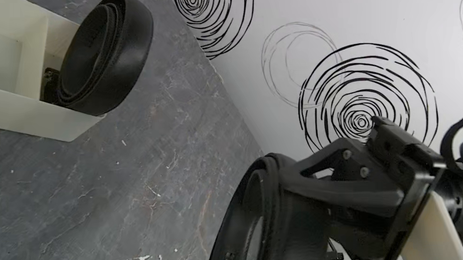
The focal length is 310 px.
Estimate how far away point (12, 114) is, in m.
0.32
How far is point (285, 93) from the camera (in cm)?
78.0
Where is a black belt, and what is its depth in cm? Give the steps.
Pixel: (106, 56)
Endpoints: (68, 107), (143, 5)
Size in pixels = sqrt((143 - 68)^2 + (107 - 5)^2) = 127 px
Actual size: about 13.1 cm
Depth = focal length * actual size / size in pixels = 310 * 13.1 / 127 = 32.0 cm
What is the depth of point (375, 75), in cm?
71.2
